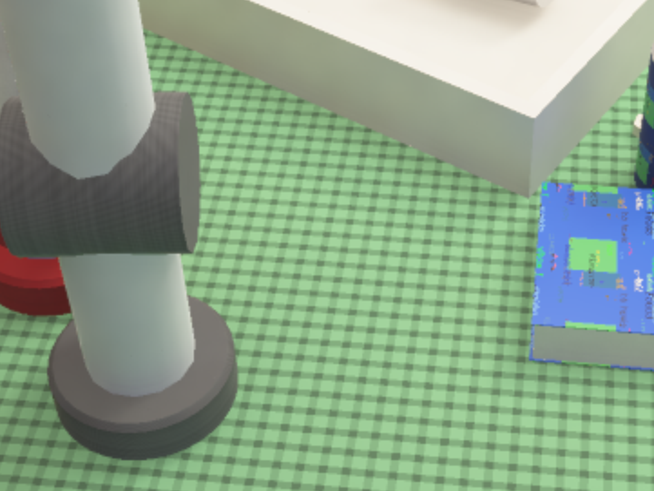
Which is the more faraway one, the point at 229,350 or the point at 254,40? The point at 254,40.
distance from the point at 511,51 to the point at 115,452? 470 mm.
The point at 174,67 or the point at 115,452, farther from camera? The point at 174,67.
At what distance from the camera does the point at 111,426 appear? 863 mm.
How far is the point at 511,51 from me, looking through this camera? 1143 mm.
